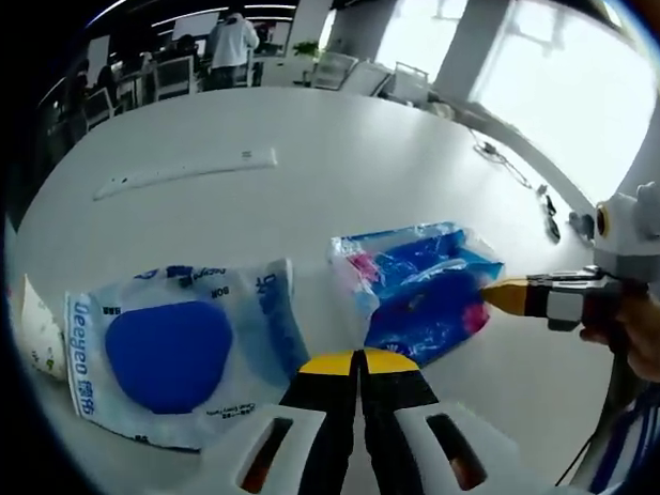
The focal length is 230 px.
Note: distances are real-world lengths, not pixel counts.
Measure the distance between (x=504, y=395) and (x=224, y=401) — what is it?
0.735 ft

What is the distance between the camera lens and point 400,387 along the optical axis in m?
0.07

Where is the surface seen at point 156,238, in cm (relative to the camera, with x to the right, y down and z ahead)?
(-16.9, -1.0, 17.3)

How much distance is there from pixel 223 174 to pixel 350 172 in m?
0.17

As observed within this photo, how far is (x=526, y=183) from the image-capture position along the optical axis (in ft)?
1.92

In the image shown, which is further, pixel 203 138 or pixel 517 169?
pixel 517 169

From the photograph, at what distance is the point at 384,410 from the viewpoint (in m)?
0.06

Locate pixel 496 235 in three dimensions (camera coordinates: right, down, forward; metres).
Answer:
(0.254, -0.020, 0.279)

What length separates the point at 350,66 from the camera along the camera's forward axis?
7.249 ft

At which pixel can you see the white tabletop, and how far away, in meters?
(340, 173), 0.291 meters

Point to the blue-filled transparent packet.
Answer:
(421,293)

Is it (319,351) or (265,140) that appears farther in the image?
(265,140)

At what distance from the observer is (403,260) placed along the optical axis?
0.546 feet

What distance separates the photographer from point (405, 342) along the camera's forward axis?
5.32 inches

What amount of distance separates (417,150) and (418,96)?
5.770ft

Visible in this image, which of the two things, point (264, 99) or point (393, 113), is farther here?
point (393, 113)

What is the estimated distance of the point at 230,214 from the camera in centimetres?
20.9

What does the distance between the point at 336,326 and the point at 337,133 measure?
0.36m

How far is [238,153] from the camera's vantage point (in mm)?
287
